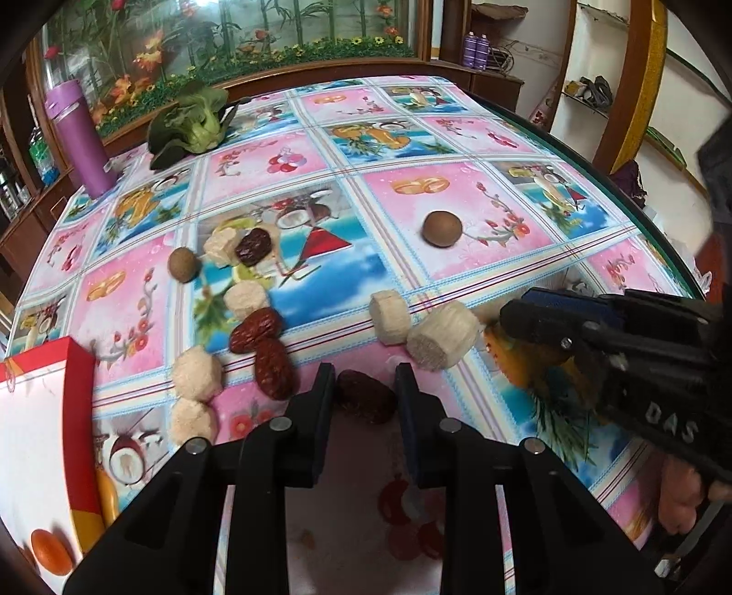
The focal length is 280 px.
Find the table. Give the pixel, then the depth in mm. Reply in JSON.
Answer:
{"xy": [457, 192], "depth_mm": 218}

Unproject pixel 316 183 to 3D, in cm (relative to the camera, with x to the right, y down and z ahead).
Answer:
(-4.0, -10.1, 22.2)

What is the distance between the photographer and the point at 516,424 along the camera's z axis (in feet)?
0.37

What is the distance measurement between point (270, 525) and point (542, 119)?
1.57 m

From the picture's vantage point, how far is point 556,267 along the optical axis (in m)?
0.17

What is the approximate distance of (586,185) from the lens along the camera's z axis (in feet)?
0.84

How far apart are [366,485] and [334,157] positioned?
0.877 ft

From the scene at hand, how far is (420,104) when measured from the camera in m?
0.38

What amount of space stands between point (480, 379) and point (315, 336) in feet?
0.28

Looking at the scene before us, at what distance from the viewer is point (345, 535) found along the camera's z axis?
0.09m

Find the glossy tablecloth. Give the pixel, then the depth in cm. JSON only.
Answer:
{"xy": [411, 151], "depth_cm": 26.3}

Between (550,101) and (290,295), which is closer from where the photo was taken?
(290,295)

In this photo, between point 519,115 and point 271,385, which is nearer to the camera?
point 271,385

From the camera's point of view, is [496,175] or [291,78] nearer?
[496,175]

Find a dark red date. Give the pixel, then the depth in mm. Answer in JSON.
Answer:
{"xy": [366, 402], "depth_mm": 112}

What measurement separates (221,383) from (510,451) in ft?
0.42

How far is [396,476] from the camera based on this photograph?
10.2 centimetres

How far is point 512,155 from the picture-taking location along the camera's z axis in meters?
0.28

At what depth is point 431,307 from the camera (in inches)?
5.98

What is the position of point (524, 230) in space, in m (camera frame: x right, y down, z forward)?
(0.129, -0.057, 0.193)
